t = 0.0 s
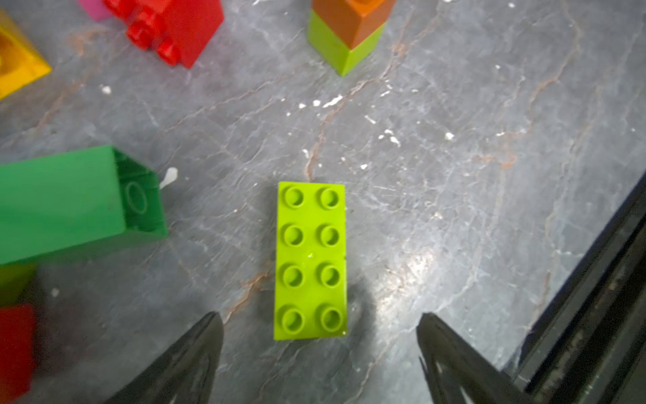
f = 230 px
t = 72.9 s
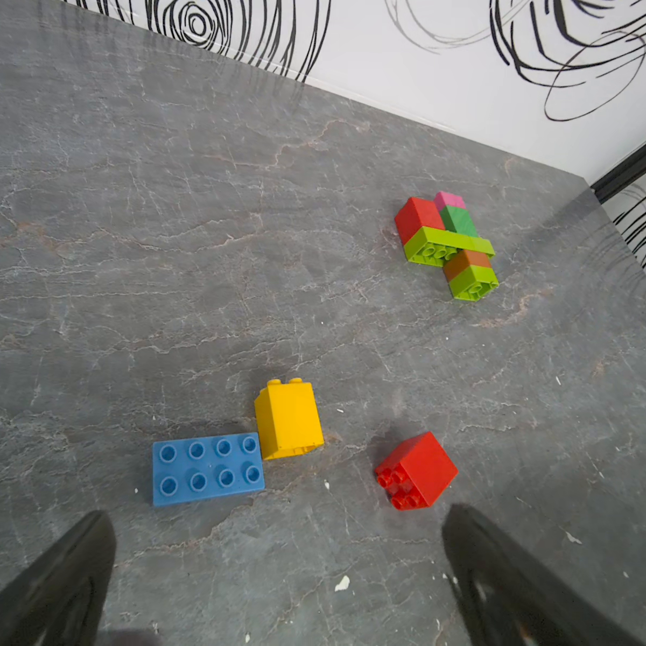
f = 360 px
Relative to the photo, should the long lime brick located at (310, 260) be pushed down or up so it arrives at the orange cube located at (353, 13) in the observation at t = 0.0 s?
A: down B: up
B
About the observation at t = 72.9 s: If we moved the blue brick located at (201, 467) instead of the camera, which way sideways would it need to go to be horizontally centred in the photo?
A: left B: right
B
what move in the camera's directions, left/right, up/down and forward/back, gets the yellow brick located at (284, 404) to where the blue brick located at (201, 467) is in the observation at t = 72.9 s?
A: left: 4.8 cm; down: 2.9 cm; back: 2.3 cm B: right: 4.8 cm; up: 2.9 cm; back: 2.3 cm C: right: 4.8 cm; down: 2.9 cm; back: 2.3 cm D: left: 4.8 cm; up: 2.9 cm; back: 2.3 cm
A
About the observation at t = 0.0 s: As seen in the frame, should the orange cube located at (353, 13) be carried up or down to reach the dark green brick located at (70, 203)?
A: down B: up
A
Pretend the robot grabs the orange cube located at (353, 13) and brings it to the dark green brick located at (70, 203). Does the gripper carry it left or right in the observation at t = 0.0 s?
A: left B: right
A
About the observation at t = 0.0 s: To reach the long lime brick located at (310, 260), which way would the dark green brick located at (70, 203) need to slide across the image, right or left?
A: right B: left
A
